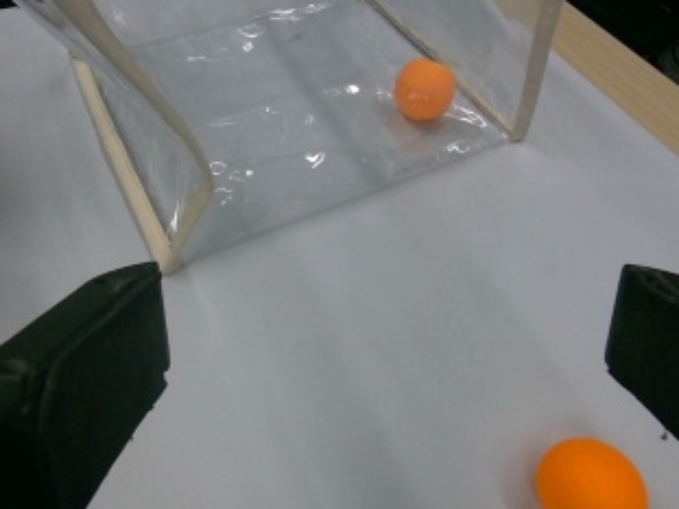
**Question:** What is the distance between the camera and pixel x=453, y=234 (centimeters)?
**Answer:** I'd estimate 28 cm.

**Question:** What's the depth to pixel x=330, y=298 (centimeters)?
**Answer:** Looks like 25 cm.

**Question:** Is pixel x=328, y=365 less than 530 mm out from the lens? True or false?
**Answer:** true

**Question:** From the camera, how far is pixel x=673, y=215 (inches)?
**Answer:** It's 11 in away.

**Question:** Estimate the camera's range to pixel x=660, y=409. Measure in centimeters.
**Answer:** The camera is 8 cm from pixel x=660, y=409.

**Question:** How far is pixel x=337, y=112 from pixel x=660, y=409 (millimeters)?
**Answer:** I get 284 mm.

